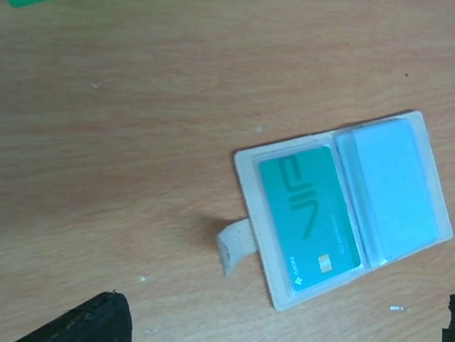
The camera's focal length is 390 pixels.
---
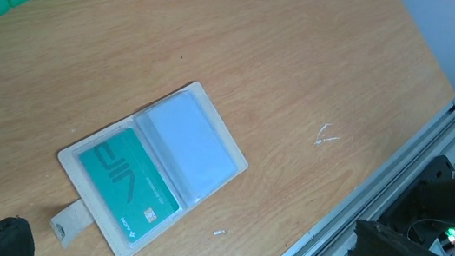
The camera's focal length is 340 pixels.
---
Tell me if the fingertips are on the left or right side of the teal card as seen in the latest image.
Right
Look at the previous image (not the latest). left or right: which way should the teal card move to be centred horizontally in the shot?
Left
